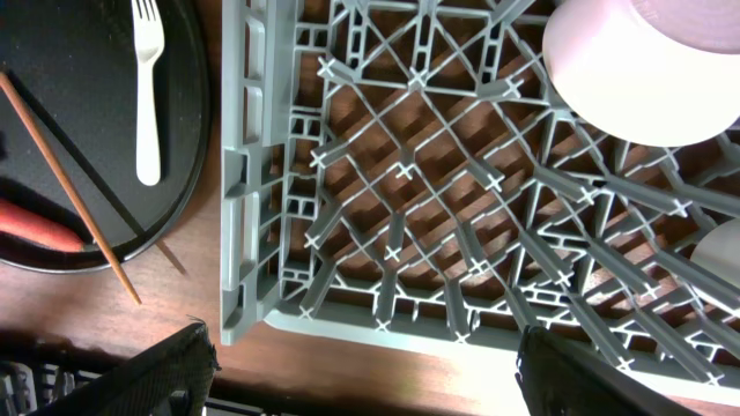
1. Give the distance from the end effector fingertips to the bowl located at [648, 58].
About 190 mm.
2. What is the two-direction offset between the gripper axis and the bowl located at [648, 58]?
134 mm right; 62 mm up.
